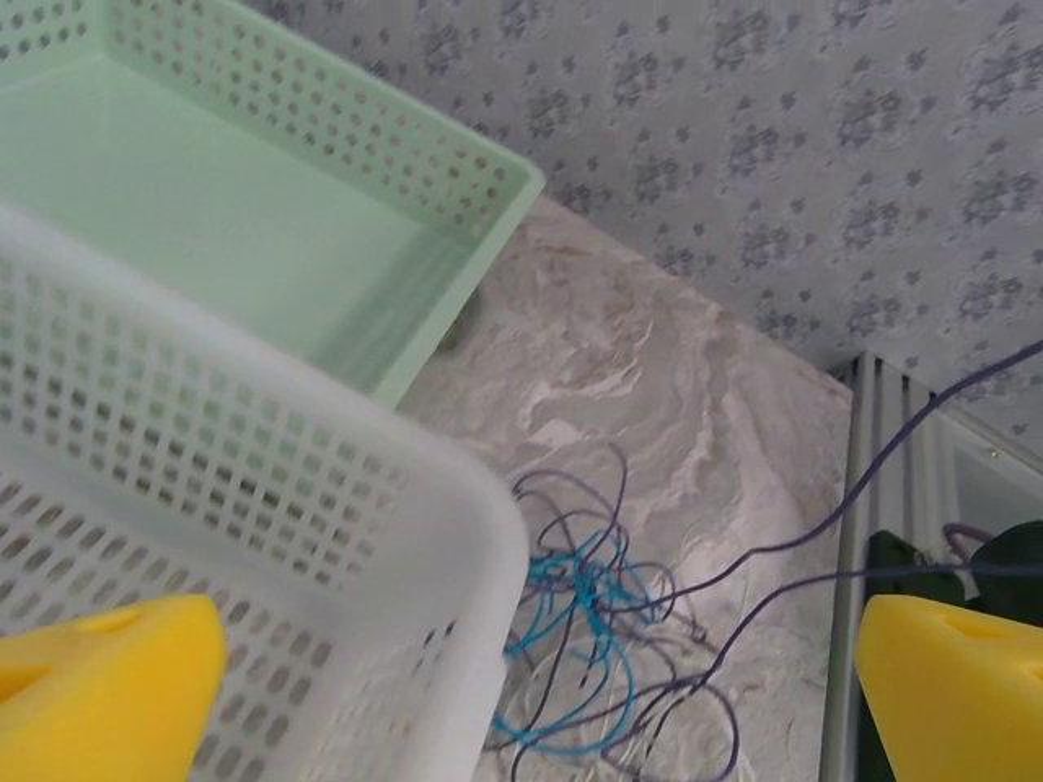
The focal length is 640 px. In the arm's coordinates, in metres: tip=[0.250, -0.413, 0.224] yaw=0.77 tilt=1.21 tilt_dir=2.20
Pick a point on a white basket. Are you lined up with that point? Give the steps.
White basket: at (180, 456)
Where the gripper would land, going straight down: (399, 775)
Offset right in the image ≈ -0.094 m
Offset up in the image ≈ 0.112 m
Image right, in the arm's axes = (cos(yaw), sin(yaw)) = (cos(0.77), sin(0.77)) = (0.718, 0.696)
Image up, in the arm's axes = (-sin(yaw), cos(yaw)) = (-0.696, 0.718)
Move = offset right × image right + offset up × image up = -0.094 × (0.718, 0.696) + 0.112 × (-0.696, 0.718) = (-0.145, 0.015) m
Target = tip + move = (0.250, -0.413) + (-0.145, 0.015) = (0.105, -0.398) m
Distance to move = √((-0.145)² + 0.015²) = 0.146 m
Lined up (within 0.02 m)? 0.146 ≥ 0.02, so no
